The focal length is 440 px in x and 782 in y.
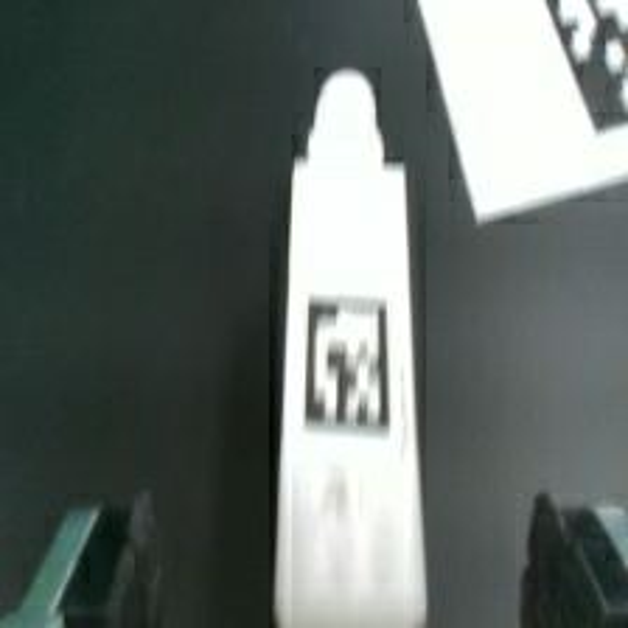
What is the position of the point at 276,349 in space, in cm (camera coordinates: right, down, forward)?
(-1.3, 0.7, 14.0)

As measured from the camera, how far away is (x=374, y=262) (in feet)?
0.371

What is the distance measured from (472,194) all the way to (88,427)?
0.133 metres

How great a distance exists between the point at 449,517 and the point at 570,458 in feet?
0.126

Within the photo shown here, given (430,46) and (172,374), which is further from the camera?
(430,46)

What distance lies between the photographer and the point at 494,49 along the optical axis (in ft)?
0.594

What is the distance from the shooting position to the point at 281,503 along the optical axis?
0.314 ft

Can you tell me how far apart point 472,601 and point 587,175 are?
0.101 metres

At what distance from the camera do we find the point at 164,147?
0.164 meters

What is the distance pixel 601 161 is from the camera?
16.5 cm

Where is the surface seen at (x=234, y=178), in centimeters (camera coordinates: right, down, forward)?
(-3.1, -2.7, 16.0)

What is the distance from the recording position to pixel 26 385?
0.135 m

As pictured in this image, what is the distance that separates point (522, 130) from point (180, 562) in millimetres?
146

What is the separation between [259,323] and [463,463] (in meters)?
0.067

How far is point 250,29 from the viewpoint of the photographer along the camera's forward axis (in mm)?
184

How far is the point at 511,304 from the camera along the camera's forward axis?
14.6 centimetres

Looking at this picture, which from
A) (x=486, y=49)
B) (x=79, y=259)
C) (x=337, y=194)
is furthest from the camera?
(x=486, y=49)

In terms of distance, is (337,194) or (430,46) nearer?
(337,194)

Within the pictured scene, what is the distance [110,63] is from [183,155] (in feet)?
0.140

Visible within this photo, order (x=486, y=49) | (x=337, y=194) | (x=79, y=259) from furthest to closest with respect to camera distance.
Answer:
(x=486, y=49) → (x=79, y=259) → (x=337, y=194)

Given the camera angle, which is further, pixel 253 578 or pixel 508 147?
pixel 508 147

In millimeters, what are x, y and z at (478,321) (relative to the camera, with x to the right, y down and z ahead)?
(52, 2, 144)

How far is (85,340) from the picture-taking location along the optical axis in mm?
140
